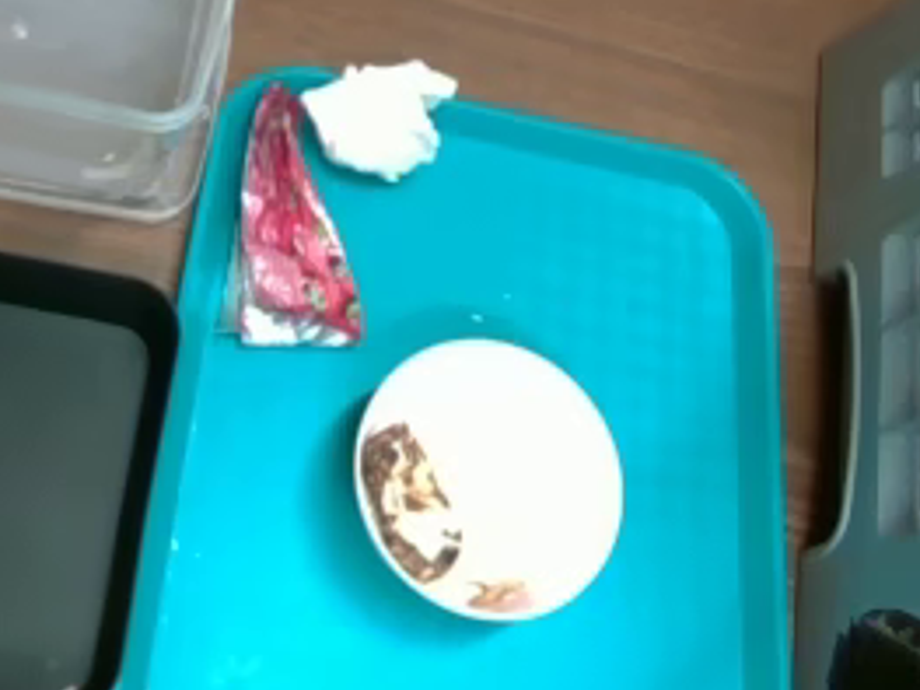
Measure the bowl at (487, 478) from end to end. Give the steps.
Physical size ≈ 12.1 cm
Edges: (487, 341), (487, 618)
Size in pixels = 618 − 341 = 277 px
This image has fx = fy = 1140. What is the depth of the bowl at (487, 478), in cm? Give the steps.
Distance = focal length × physical size / size in pixels = 1140 × 12.1 / 277 = 49.8 cm
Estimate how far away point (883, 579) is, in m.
0.498
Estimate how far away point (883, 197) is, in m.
0.584
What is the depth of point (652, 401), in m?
0.569
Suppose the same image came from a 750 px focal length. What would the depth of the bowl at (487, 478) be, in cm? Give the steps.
Distance = focal length × physical size / size in pixels = 750 × 12.1 / 277 = 32.8 cm
